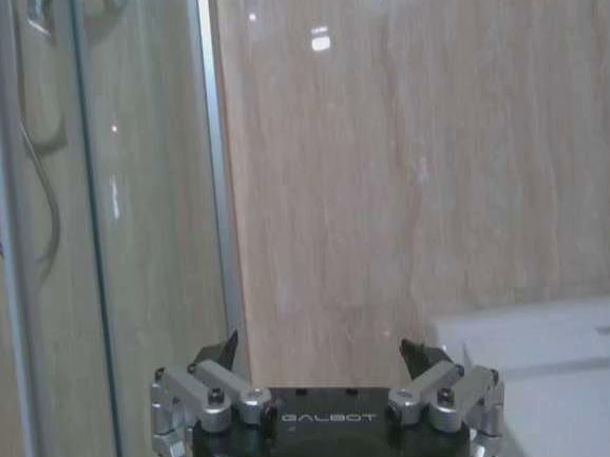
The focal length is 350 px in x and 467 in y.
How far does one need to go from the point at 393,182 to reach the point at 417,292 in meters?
0.18

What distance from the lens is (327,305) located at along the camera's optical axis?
700 millimetres

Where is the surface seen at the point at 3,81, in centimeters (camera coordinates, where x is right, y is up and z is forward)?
(-27.5, 10.0, 31.4)

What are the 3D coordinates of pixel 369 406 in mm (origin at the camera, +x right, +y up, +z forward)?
(22, -46, 117)

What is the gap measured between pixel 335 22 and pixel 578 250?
0.59 metres

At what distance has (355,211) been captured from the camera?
707 millimetres

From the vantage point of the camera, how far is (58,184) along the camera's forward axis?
78.8 cm

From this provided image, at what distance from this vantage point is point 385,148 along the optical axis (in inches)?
27.85

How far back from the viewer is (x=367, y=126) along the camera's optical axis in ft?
2.34

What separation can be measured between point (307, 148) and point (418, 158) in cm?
22.9

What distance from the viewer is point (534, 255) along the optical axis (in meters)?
0.66

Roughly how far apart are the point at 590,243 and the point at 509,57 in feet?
1.02

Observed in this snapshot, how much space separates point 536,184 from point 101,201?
73.7 centimetres

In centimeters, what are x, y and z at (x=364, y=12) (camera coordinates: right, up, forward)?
(12.5, 34.2, 72.3)

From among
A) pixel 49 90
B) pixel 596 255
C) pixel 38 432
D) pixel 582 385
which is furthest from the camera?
pixel 49 90

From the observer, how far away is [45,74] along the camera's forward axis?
0.78 m

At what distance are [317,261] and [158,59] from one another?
0.40 m

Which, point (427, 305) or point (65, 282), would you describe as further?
point (65, 282)

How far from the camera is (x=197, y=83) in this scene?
0.71 m

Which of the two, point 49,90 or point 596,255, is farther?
point 49,90

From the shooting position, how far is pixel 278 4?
2.440ft

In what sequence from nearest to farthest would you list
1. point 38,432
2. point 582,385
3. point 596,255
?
point 38,432, point 582,385, point 596,255

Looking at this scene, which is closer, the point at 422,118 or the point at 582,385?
the point at 582,385
